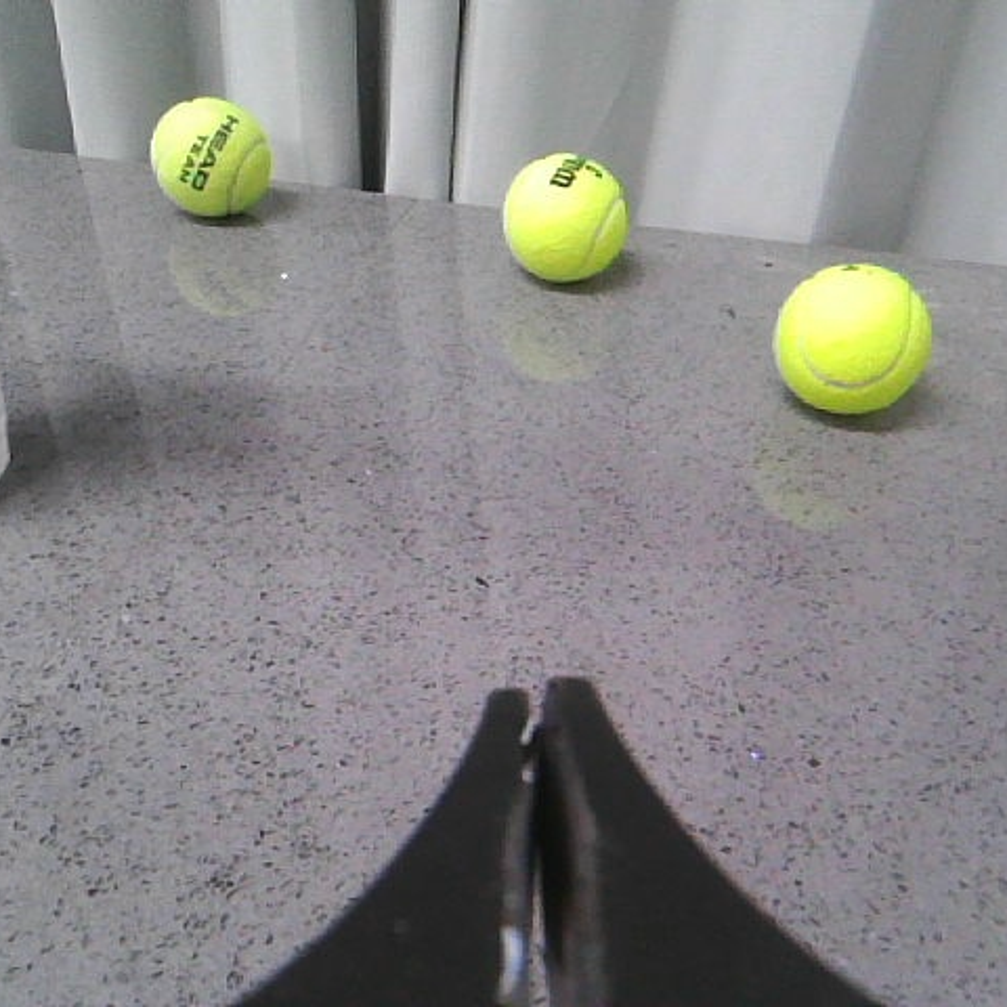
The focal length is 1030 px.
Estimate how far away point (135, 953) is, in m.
0.249
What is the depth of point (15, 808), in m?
0.279
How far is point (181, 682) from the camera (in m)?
0.319
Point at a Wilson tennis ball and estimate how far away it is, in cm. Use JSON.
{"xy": [854, 326], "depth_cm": 44.2}
